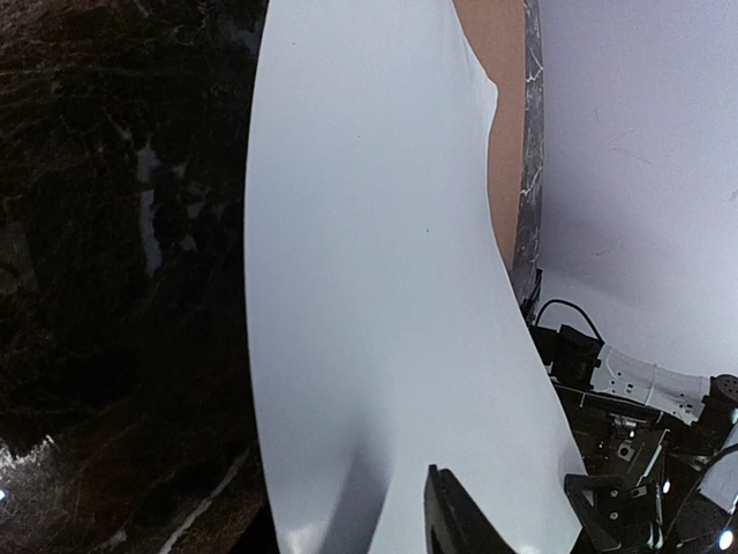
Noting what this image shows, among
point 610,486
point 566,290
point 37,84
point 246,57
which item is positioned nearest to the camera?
point 37,84

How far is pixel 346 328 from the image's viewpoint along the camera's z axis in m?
0.143

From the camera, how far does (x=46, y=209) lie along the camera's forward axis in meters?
0.077

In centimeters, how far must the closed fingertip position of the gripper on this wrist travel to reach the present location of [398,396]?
6.4

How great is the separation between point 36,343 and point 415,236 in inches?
5.97

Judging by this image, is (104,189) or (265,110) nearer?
(104,189)

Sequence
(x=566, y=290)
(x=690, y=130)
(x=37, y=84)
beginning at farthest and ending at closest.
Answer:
(x=566, y=290), (x=690, y=130), (x=37, y=84)

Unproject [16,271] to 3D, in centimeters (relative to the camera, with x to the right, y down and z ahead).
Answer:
(-8.5, -0.2, 7.2)

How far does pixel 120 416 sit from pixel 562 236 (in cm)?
79.2

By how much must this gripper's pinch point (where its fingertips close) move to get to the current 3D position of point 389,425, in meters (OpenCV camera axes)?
(0.009, 0.003, 0.054)

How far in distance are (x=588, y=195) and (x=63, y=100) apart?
2.582ft

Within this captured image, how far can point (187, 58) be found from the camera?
10.0 centimetres

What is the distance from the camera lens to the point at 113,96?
0.279 feet

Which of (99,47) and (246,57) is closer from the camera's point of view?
(99,47)

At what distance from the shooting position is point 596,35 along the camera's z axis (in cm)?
53.5

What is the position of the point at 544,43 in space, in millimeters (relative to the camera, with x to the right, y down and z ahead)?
(346, -438, 593)

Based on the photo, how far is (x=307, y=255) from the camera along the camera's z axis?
136 mm

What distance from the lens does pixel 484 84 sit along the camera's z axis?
1.020 feet

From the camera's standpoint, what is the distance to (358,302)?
0.148 metres

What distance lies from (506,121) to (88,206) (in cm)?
40.7

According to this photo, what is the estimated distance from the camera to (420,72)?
18.4 cm

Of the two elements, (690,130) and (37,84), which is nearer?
(37,84)

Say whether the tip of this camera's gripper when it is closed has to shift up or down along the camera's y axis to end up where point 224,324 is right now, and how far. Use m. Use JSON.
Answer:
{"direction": "up", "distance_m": 0.038}

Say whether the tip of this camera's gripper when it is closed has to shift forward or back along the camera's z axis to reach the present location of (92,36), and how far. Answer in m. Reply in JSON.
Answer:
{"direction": "back", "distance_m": 0.018}

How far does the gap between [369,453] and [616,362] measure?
0.547 metres

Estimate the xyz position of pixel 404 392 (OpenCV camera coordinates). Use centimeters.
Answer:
(1.8, 4.7, 15.7)

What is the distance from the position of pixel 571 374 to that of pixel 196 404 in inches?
23.47
